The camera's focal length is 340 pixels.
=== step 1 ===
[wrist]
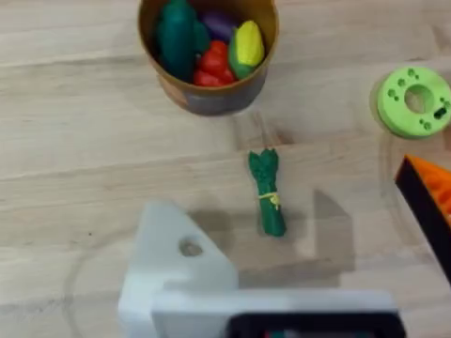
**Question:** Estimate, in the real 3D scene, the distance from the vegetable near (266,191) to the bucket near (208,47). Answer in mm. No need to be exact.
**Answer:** I'd say 181 mm.

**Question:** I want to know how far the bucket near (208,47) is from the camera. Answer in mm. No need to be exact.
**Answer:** The depth is 398 mm.

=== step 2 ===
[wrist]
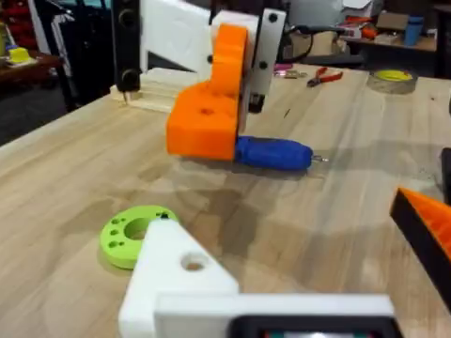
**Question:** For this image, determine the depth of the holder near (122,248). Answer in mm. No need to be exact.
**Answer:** The holder near (122,248) sits about 364 mm away.

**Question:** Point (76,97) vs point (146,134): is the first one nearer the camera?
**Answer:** No.

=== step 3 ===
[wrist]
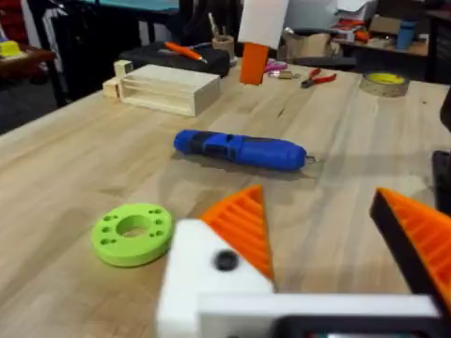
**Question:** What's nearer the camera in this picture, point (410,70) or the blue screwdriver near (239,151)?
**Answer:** It looks like the blue screwdriver near (239,151) is nearer.

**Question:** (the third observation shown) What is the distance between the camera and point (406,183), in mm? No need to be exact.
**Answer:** Close to 486 mm.

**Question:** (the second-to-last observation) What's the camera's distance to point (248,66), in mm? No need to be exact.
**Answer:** Its depth is about 288 mm.

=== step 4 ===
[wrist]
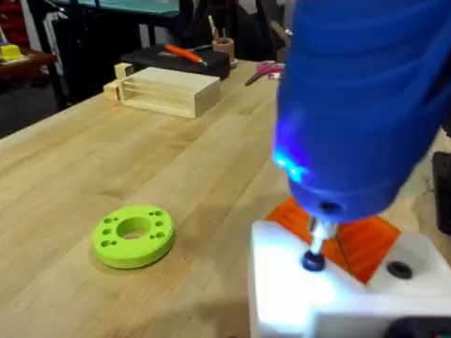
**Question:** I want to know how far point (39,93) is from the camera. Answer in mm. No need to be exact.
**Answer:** About 3347 mm.

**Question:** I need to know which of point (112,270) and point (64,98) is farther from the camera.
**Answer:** Point (64,98).

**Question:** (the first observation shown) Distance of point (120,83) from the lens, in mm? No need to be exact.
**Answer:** Depth: 468 mm.

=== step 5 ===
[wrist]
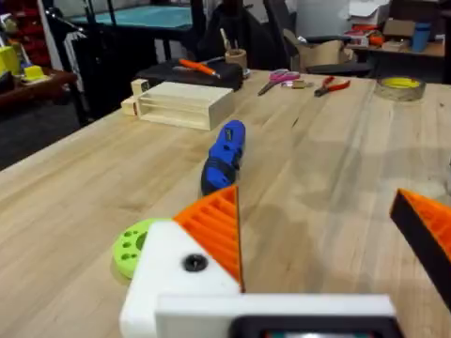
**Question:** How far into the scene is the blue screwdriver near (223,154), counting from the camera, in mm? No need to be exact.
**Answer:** That's 529 mm.

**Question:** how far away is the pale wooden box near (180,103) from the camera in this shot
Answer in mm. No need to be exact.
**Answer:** The depth is 718 mm.

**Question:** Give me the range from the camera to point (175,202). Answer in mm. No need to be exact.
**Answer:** Somewhere near 494 mm.

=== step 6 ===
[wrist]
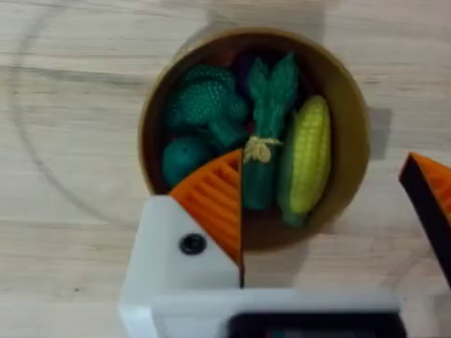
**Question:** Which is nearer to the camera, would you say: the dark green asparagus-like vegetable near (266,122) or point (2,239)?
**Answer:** The dark green asparagus-like vegetable near (266,122) is in front.

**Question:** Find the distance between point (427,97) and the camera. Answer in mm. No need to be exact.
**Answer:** Around 299 mm.

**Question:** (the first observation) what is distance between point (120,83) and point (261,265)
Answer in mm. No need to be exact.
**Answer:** ~300 mm

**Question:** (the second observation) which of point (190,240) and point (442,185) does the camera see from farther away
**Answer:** Point (442,185).

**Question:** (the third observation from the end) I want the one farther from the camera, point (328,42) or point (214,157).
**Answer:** Point (214,157).

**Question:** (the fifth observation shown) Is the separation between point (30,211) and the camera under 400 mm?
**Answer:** No.

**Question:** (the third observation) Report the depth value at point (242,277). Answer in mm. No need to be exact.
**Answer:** 99 mm.

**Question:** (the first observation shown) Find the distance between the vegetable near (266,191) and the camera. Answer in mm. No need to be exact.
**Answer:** Somewhere near 402 mm.

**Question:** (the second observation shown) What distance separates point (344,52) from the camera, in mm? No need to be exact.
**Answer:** Approximately 1576 mm.

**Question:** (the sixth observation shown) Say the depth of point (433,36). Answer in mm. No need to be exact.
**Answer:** Roughly 290 mm.

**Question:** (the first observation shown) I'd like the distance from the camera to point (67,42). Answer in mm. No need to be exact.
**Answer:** The camera is 489 mm from point (67,42).

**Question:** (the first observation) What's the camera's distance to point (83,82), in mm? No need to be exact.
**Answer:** Approximately 468 mm.

